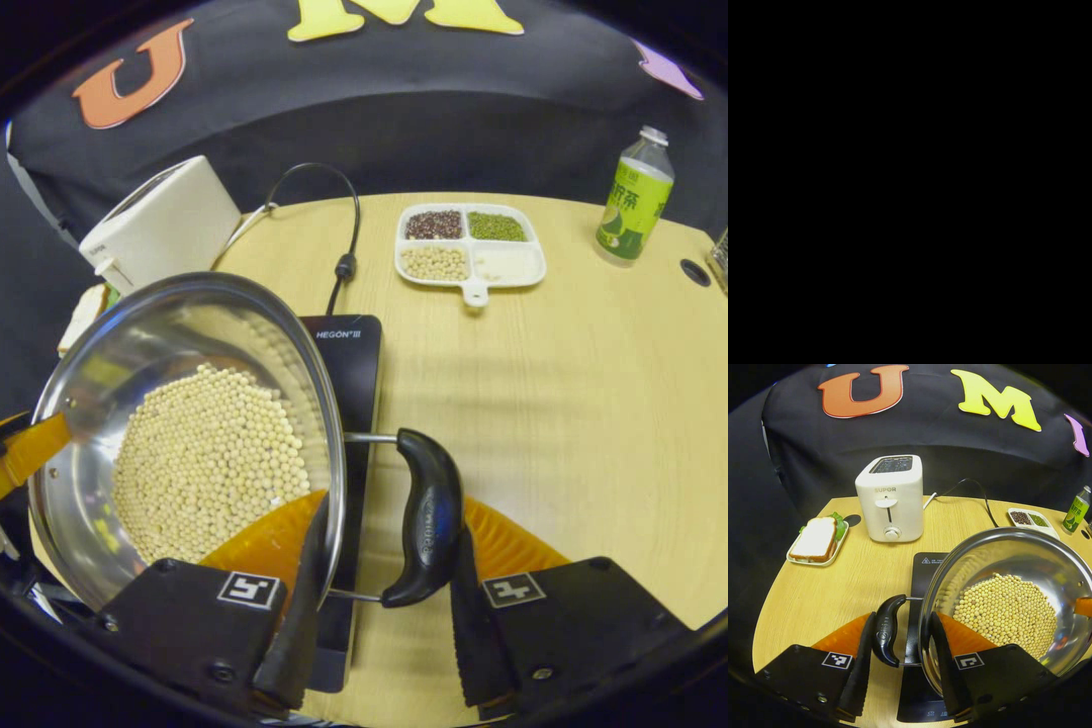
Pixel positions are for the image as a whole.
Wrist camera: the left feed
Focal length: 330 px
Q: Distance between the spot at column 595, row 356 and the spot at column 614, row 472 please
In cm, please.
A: 11.6 cm
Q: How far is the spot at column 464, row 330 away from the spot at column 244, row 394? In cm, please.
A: 19.1 cm
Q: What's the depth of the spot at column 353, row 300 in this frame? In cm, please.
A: 32.3 cm
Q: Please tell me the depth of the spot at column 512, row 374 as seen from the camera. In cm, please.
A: 24.6 cm
